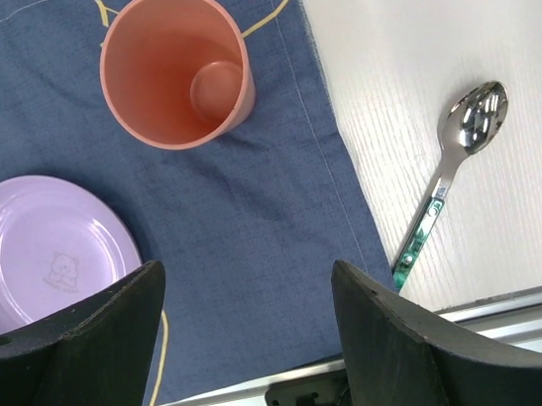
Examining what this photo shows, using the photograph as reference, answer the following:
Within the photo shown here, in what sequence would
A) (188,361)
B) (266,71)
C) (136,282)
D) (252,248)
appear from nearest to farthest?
1. (136,282)
2. (266,71)
3. (252,248)
4. (188,361)

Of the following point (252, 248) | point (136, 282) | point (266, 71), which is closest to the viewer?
point (136, 282)

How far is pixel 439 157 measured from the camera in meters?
0.33

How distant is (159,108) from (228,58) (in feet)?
0.29

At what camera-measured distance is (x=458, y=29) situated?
1.035ft

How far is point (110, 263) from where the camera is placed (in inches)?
14.80

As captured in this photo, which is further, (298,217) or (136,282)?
(298,217)

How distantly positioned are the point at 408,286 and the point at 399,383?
291 millimetres

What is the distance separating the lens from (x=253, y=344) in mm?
375

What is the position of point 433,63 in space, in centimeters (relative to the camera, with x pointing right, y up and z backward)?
(13.2, 11.3, -32.1)

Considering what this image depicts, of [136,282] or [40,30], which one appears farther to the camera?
[40,30]

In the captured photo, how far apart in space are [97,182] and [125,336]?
299 millimetres

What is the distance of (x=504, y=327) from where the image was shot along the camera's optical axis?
0.35 meters

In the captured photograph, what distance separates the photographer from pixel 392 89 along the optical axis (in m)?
0.33

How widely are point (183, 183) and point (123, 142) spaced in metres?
0.07

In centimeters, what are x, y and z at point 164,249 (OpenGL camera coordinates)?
(-10.2, -4.4, -36.8)

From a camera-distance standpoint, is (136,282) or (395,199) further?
(395,199)

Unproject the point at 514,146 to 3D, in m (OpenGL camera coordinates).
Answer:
(0.200, 0.047, -0.325)

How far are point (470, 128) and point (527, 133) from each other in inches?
2.27

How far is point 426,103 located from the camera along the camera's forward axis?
32.6 centimetres

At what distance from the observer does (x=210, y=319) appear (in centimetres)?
37.6

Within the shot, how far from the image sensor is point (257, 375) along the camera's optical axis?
1.247 feet

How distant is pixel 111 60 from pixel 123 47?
0.041 ft
